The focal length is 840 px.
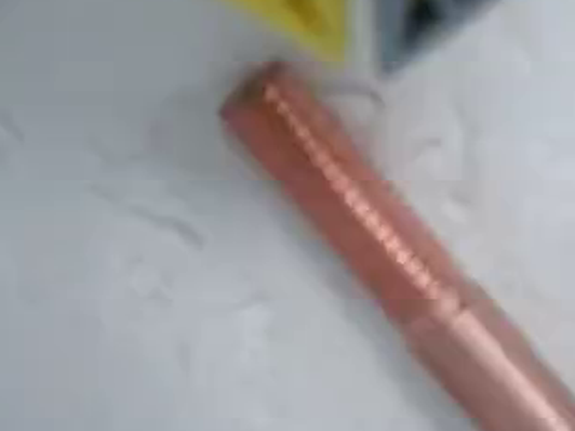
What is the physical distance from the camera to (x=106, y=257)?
131 millimetres

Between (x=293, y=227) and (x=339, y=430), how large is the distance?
3.3 centimetres

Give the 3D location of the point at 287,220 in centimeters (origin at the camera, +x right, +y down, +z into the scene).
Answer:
(0.0, 0.1, 13.1)

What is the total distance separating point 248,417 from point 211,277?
0.02 meters

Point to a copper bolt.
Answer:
[492, 361]

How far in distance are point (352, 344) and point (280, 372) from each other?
12 mm

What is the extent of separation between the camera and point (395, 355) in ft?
0.44

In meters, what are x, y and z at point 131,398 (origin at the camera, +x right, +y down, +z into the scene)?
(-0.024, 0.029, 0.133)

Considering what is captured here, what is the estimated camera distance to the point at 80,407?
134 mm

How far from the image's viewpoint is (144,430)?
0.13 meters

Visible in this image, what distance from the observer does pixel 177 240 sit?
131 mm

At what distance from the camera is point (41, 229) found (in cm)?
13.1

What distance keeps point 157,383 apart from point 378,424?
0.04 m

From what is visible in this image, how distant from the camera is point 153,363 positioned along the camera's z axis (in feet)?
0.44

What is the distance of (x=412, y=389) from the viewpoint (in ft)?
0.44
